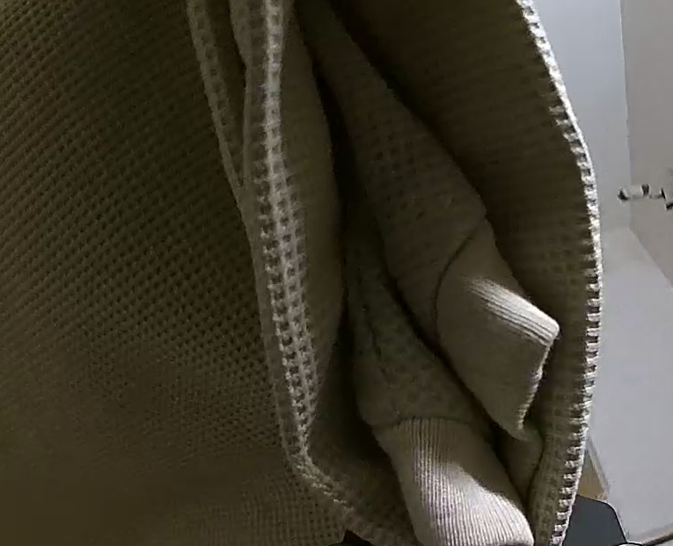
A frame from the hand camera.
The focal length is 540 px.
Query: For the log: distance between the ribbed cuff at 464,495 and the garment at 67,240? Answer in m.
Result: About 0.088 meters
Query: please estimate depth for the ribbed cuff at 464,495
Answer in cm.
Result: About 6.9 centimeters
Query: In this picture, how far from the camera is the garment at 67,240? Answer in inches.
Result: About 4.0 inches
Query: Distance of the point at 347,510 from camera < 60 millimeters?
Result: No
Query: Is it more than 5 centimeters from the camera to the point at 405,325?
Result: Yes
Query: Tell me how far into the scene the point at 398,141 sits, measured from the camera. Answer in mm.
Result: About 73 millimeters
